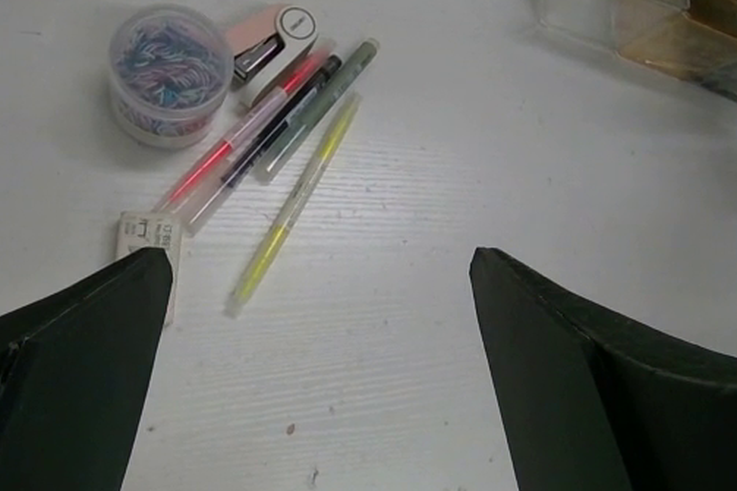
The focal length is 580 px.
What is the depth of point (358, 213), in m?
0.34
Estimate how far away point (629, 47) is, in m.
0.45
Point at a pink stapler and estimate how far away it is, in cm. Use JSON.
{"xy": [270, 41], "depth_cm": 33.0}
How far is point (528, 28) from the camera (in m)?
0.43
